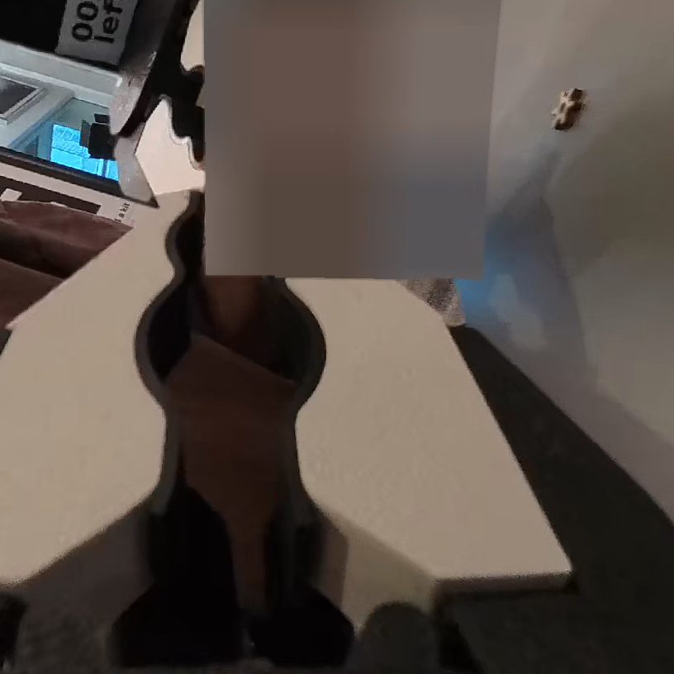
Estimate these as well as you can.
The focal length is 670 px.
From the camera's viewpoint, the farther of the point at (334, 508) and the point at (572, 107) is the point at (572, 107).
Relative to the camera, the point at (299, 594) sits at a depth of 26.3 cm.
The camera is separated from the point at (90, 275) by 10.1 cm.
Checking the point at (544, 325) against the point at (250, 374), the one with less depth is the point at (544, 325).
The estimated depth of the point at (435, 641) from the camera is 6.3 cm.
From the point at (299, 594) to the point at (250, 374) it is 12.4 cm.
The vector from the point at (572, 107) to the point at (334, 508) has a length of 21.9 cm.
